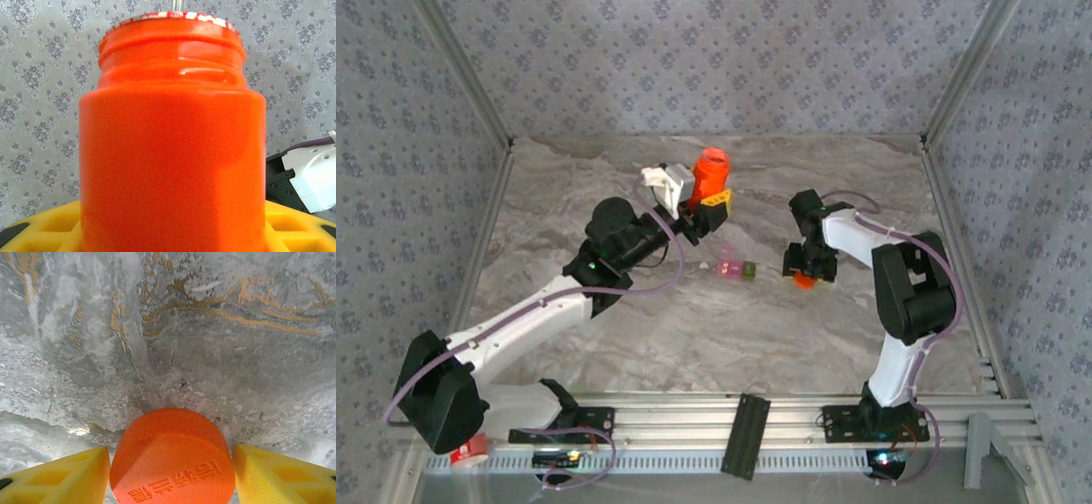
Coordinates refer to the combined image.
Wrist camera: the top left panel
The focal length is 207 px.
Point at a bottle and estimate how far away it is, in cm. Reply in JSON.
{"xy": [173, 147], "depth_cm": 4.8}
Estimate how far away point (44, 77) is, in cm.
47.8
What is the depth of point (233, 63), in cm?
6.1
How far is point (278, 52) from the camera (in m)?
0.578
